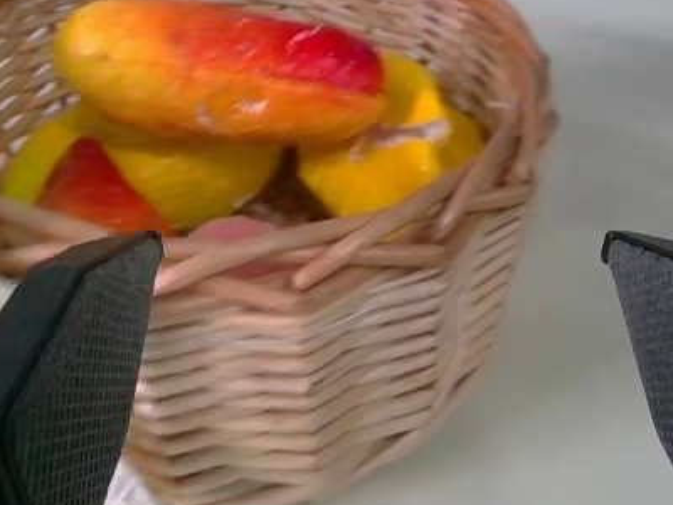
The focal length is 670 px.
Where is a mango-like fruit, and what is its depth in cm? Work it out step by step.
Pixel: (175, 68)
Endpoints: (55, 54), (383, 87)
Size in pixels = sqrt((383 - 55)^2 + (87 - 54)^2) = 330 px
True size: about 11.0 cm
Distance = focal length * true size / size in pixels = 670 * 11.0 / 330 = 22.3 cm
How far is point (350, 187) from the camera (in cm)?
22.4
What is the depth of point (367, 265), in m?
0.14
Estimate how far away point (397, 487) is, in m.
0.19
